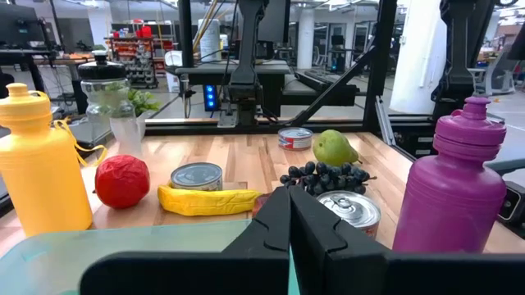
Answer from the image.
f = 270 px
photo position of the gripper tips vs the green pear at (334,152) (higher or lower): lower
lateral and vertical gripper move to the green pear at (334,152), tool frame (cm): 12.5 right, 12.7 down
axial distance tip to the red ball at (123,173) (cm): 25.1
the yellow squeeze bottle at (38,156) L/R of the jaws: left
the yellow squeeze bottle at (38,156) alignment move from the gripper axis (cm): 26.3 left, 5.1 down
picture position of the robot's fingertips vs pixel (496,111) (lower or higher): lower
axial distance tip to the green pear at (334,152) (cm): 39.7
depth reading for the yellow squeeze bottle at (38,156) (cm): 29.3
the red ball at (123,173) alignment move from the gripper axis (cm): 21.7 left, 10.7 down
